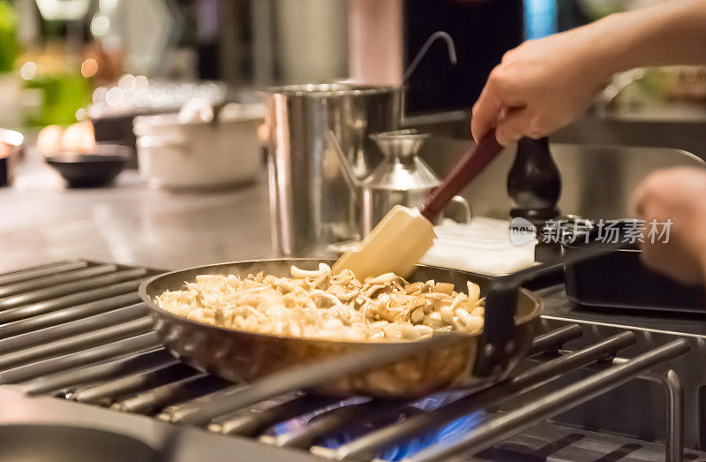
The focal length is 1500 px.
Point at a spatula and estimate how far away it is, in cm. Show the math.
Position in the image: (414, 222)
Edge pixels: (357, 276), (497, 142)
Size in pixels = √((497 - 357)² + (276 - 142)²) = 194 px
Actual size ≈ 16.2 cm
Depth = focal length · actual size / size in pixels = 1500 · 16.2 / 194 = 125.3 cm
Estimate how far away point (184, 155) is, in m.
2.059
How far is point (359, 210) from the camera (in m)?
1.581
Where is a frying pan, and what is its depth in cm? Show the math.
Position in the image: (305, 351)
Edge pixels: (157, 329), (524, 354)
Size in pixels = √((524 - 157)² + (354 - 329)²) = 368 px
Actual size ≈ 25.4 cm
Depth = focal length · actual size / size in pixels = 1500 · 25.4 / 368 = 103.5 cm
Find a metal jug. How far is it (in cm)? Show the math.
Position in the image: (393, 177)
Edge pixels: (349, 188), (430, 169)
Size in pixels = √((430 - 349)² + (188 - 169)²) = 83 px
Actual size ≈ 8.4 cm
Depth = focal length · actual size / size in pixels = 1500 · 8.4 / 83 = 151.8 cm
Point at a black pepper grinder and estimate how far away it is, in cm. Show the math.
Position in the image: (536, 191)
Edge pixels: (529, 138), (544, 261)
Size in pixels = √((544 - 529)² + (261 - 138)²) = 124 px
Actual size ≈ 12.4 cm
Depth = focal length · actual size / size in pixels = 1500 · 12.4 / 124 = 150.0 cm
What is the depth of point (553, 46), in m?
1.238
